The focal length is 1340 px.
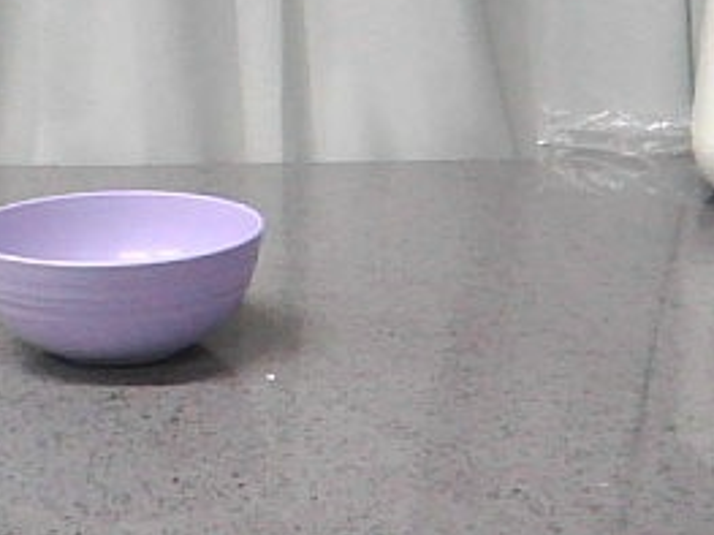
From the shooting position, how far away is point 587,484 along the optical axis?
48.2 centimetres

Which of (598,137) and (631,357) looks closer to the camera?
(631,357)

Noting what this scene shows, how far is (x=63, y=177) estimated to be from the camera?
3.212 ft

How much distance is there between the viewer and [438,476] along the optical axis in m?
0.486

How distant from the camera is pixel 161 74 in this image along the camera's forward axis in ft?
3.361

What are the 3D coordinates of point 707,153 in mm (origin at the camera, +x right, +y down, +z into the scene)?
(223, -73, 874)

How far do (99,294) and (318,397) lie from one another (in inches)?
3.93

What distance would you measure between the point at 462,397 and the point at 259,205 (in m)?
0.366

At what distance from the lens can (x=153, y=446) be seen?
20.05 inches

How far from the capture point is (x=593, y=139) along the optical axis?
3.490 ft

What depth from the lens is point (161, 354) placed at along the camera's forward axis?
22.94 inches

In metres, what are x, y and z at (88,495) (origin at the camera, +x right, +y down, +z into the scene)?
(-0.094, 0.080, 0.468)

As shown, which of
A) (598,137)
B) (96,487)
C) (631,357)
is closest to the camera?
(96,487)

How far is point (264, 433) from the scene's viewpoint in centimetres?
52.2

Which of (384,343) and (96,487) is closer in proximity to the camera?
(96,487)

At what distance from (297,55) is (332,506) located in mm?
629

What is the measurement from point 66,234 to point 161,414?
14.7 centimetres

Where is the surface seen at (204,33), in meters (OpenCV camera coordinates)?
(-0.115, -0.176, 1.022)

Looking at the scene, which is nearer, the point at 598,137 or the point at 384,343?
the point at 384,343

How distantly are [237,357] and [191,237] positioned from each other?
79 mm

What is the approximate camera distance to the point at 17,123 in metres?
1.029

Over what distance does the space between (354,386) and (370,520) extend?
0.124 metres

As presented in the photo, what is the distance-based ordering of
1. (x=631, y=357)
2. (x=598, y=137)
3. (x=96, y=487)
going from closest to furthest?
(x=96, y=487)
(x=631, y=357)
(x=598, y=137)
